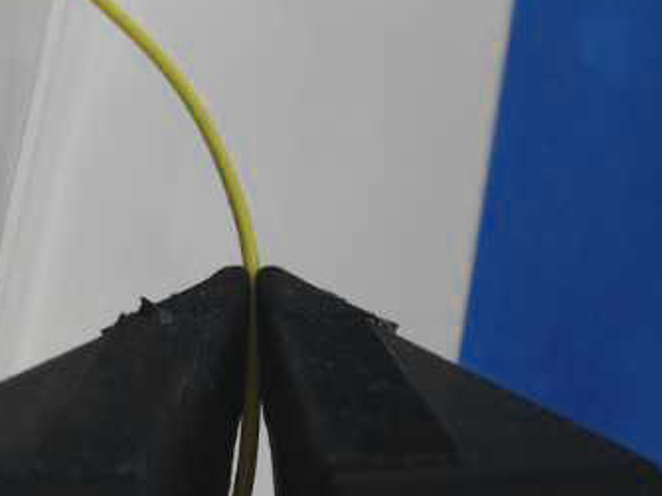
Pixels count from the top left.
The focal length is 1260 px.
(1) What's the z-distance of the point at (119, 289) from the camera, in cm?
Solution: ~23.2 cm
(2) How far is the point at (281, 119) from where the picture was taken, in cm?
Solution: ~24.0 cm
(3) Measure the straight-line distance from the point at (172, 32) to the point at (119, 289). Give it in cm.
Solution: ~5.0 cm
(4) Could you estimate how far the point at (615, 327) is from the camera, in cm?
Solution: ~25.4 cm
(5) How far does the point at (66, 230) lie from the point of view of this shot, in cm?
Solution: ~23.1 cm
